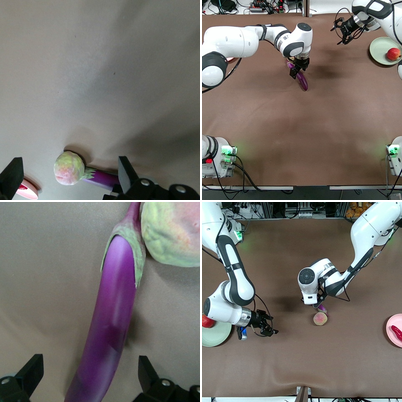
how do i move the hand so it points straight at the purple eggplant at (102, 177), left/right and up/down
0.065 m to the right and 0.160 m down
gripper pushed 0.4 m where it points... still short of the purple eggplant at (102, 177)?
No
